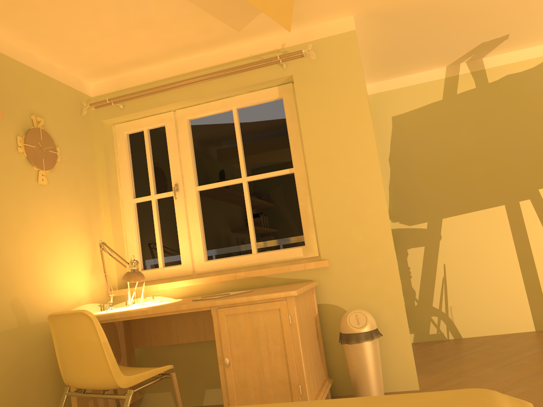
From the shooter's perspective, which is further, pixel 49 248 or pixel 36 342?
pixel 49 248

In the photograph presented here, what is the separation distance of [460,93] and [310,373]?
296 centimetres

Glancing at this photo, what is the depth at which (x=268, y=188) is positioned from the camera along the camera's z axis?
3.31 m

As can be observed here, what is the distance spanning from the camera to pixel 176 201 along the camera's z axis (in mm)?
3451

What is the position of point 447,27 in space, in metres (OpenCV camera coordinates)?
(1.31, -1.31, 3.48)

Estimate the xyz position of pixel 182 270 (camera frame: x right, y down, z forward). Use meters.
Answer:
(-0.64, 0.48, 3.39)

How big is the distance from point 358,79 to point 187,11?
45.2 inches

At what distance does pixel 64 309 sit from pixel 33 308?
0.83ft

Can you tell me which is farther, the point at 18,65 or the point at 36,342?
the point at 18,65

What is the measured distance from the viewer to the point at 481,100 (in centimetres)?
418

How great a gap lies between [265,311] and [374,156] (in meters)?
1.25

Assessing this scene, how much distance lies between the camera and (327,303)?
2984 mm

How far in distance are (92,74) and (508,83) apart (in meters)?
3.46

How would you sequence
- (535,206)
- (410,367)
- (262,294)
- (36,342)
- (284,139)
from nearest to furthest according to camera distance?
(262,294)
(36,342)
(410,367)
(284,139)
(535,206)

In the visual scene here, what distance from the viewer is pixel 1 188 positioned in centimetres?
257

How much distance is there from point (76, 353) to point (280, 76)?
6.89ft

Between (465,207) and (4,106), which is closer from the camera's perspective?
(4,106)

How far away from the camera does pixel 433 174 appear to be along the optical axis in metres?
4.23

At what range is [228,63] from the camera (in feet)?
10.8

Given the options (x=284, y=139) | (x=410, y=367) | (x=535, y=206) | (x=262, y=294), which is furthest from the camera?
(x=535, y=206)

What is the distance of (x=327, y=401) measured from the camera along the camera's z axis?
1.44 metres

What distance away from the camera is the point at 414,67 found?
4.18 m

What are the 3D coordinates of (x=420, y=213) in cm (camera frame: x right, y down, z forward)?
(134, 9, 423)
